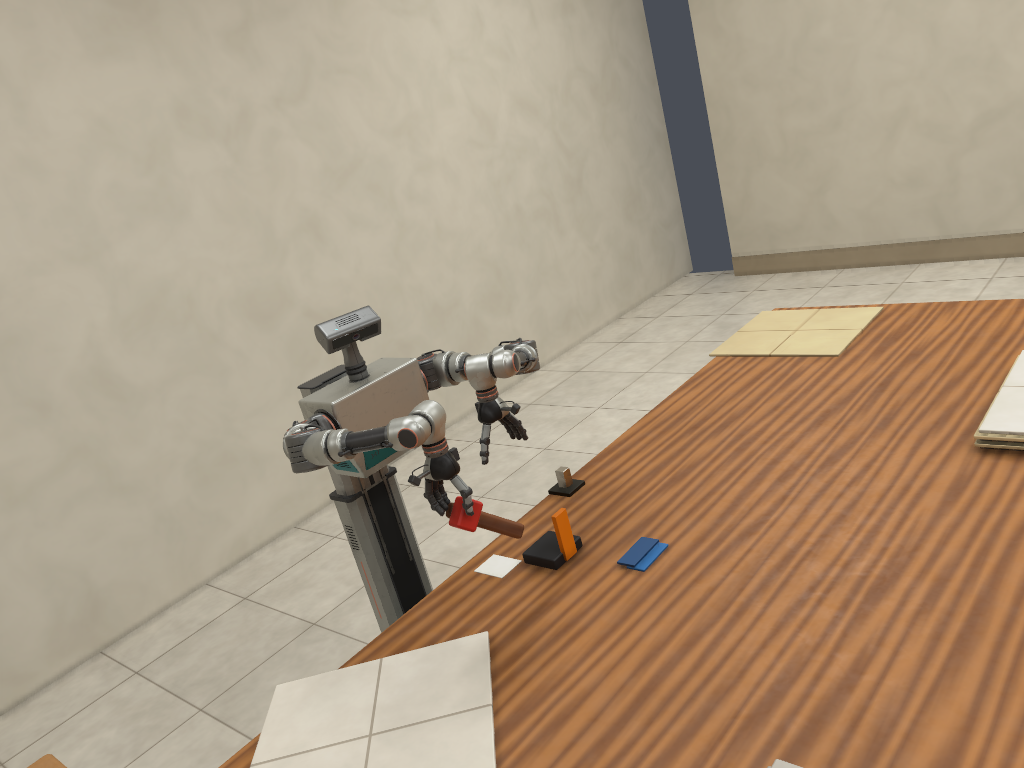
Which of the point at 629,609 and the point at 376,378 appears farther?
the point at 376,378

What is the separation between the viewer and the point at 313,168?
4952mm

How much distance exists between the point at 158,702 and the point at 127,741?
0.730 feet

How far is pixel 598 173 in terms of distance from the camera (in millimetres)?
7078

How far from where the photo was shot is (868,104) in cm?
640.0

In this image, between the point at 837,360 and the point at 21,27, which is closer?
the point at 837,360

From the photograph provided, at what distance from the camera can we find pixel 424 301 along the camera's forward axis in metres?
5.637

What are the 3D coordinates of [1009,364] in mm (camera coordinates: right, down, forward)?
(1646, -65, 2747)

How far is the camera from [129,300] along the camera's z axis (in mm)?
4164

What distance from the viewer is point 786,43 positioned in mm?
6597

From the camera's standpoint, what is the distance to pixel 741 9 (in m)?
6.708

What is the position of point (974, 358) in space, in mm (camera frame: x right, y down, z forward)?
(1592, -88, 2859)

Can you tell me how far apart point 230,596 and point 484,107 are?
3.769m

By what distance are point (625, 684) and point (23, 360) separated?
129.91 inches

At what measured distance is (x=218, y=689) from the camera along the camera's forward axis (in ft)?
11.611

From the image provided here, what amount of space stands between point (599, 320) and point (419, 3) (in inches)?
114.13

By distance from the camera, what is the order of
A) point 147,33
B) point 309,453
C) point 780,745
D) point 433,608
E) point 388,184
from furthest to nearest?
1. point 388,184
2. point 147,33
3. point 433,608
4. point 309,453
5. point 780,745

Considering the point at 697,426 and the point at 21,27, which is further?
the point at 21,27

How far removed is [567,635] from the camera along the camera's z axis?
1.987 meters

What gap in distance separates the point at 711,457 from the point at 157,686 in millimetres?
2673

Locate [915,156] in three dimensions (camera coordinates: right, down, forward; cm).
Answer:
(308.1, -173.7, 634.0)

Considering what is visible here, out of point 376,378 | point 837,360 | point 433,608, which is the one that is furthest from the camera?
point 837,360

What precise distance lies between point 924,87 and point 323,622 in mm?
5593
